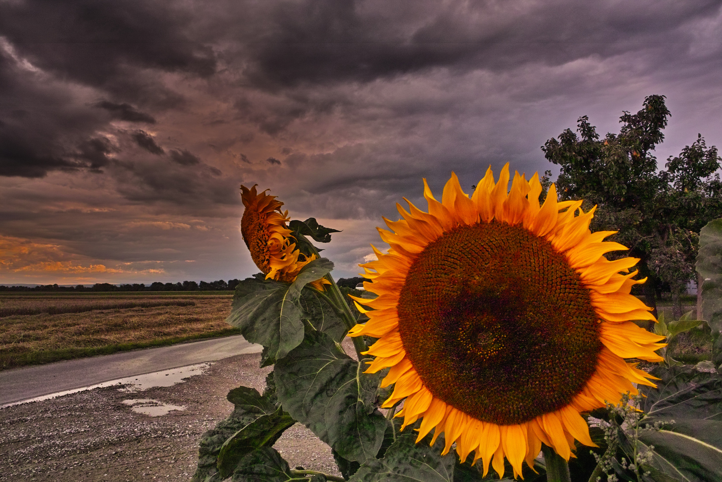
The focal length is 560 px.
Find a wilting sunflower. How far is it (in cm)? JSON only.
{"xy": [271, 238], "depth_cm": 103.1}
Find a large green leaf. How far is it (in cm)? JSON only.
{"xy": [332, 396], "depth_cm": 86.3}
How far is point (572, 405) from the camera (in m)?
0.633
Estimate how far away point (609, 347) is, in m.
0.607
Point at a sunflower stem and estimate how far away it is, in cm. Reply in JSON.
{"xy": [342, 310], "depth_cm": 103.3}
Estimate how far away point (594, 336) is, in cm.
61.0
